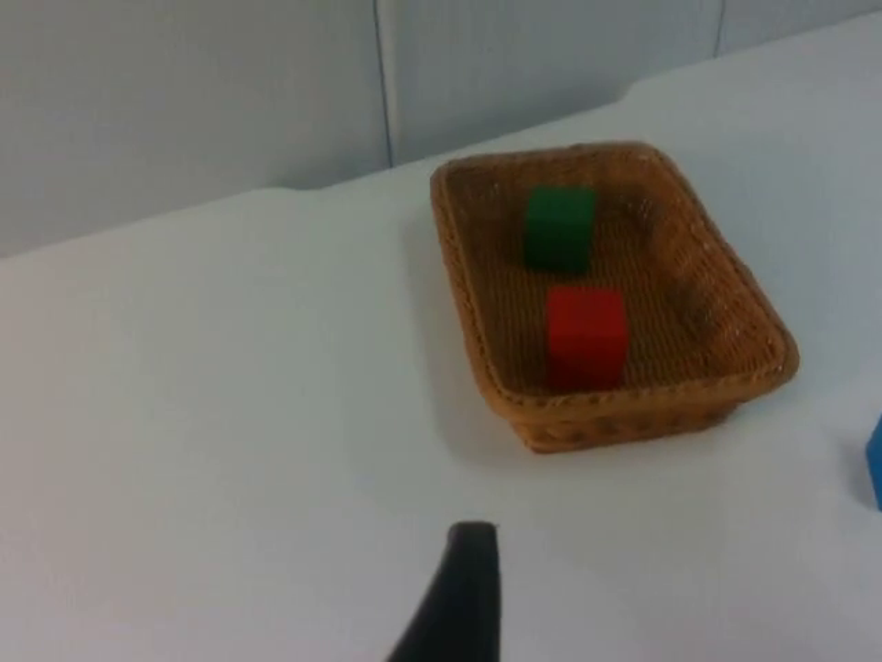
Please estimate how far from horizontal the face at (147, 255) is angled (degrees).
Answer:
0°
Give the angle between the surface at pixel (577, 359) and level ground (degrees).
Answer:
89°
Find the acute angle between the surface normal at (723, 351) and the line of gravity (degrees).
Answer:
70°
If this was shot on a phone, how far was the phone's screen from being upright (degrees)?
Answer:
42°
